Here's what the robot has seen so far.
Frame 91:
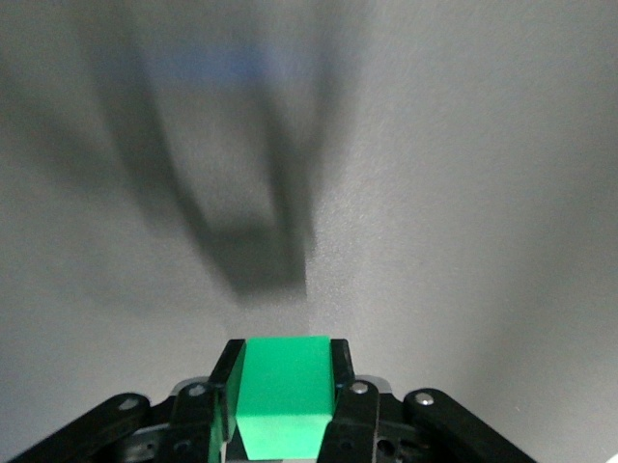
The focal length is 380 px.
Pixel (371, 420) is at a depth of 10 cm.
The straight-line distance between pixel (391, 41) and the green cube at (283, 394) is 12 cm.
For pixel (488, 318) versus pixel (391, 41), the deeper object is pixel (488, 318).
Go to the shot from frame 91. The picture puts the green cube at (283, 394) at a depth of 13 cm.
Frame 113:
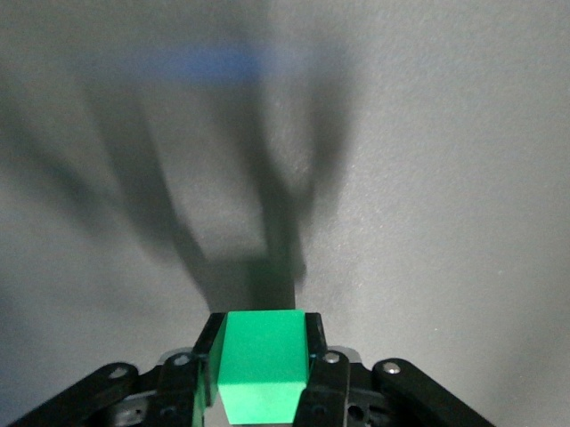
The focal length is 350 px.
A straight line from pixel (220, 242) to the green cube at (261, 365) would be 5 cm long.
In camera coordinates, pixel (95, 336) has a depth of 18 cm.
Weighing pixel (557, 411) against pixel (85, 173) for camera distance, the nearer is pixel (85, 173).
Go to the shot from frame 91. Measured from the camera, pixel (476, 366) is 24 cm away.
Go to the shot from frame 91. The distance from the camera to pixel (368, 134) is 14 cm.
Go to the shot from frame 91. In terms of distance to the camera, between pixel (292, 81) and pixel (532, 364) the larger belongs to pixel (532, 364).
